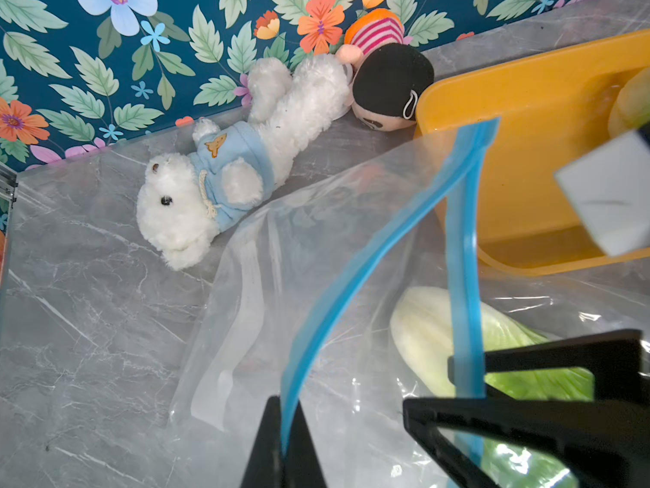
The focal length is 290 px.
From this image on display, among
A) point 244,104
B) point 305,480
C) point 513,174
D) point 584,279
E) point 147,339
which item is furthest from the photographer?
point 244,104

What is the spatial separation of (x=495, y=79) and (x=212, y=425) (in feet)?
1.775

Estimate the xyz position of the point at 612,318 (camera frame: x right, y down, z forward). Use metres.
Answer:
(0.319, 0.078, 0.370)

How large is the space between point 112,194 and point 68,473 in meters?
0.357

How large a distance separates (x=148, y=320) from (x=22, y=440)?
0.199m

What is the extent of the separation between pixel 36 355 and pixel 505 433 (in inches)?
20.48

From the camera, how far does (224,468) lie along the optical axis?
30.8cm

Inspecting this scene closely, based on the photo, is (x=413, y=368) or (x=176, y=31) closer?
(x=413, y=368)

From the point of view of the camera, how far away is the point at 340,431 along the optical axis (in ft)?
1.061

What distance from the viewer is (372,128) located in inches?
16.97

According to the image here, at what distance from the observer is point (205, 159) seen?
336 mm

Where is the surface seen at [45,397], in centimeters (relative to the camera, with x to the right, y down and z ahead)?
(-36.3, 18.7, 32.7)

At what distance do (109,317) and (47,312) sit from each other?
101mm

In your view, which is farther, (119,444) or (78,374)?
(78,374)

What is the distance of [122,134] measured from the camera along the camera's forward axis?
0.468 metres

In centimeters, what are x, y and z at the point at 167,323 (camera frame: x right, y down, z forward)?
(-21.2, 9.9, 35.9)

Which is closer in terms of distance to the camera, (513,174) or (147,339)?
(147,339)

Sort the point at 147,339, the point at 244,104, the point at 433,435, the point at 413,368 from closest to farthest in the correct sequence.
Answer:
1. the point at 433,435
2. the point at 413,368
3. the point at 147,339
4. the point at 244,104

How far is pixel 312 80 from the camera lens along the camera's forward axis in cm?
32.7

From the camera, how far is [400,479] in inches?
12.22

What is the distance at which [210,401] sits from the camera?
1.083 ft

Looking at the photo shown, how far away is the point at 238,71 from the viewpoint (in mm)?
448

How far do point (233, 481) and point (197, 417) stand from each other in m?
0.075
